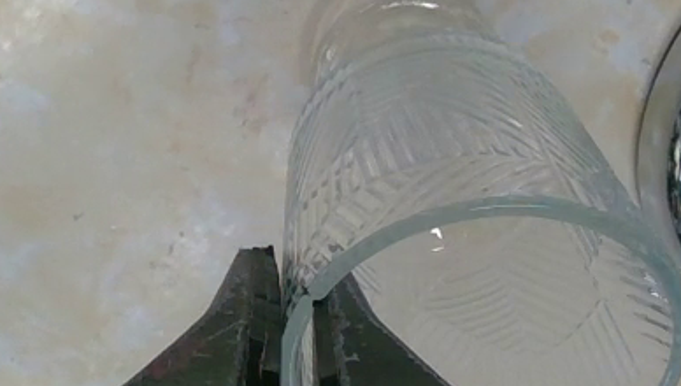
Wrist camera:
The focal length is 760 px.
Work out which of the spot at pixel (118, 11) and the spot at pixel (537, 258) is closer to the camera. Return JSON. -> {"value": "spot at pixel (537, 258)"}
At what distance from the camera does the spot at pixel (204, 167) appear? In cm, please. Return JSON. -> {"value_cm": 23.4}
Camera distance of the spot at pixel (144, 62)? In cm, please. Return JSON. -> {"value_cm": 21.7}
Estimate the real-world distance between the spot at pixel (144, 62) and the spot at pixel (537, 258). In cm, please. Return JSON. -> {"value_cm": 12.6}
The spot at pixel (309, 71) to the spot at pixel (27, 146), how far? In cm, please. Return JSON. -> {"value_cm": 8.7}
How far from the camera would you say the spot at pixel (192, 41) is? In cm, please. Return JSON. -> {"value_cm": 21.7}
